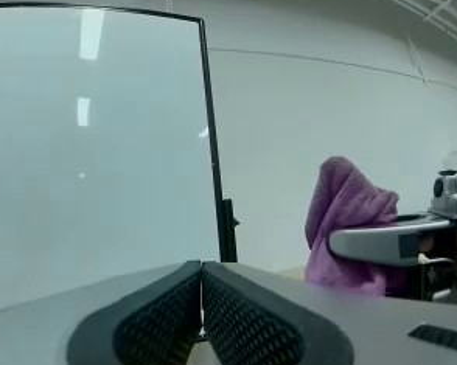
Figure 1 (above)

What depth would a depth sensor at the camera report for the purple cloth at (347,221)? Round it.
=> about 8 in
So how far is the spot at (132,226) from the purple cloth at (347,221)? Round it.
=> about 17 in
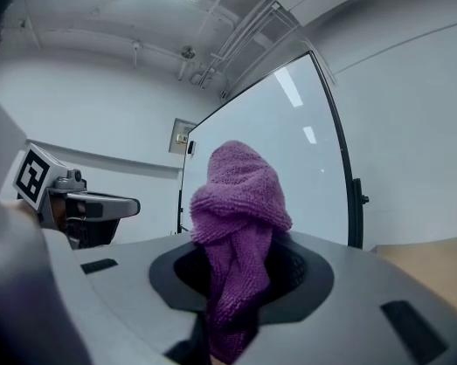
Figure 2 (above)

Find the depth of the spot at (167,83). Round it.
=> about 71 in
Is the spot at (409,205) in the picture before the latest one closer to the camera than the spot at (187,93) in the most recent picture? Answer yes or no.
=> yes
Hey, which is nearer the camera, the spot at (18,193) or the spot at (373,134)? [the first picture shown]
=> the spot at (18,193)
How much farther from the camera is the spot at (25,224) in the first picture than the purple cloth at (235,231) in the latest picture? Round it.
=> 13 in
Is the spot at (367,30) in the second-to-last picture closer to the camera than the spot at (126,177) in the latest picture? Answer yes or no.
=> no
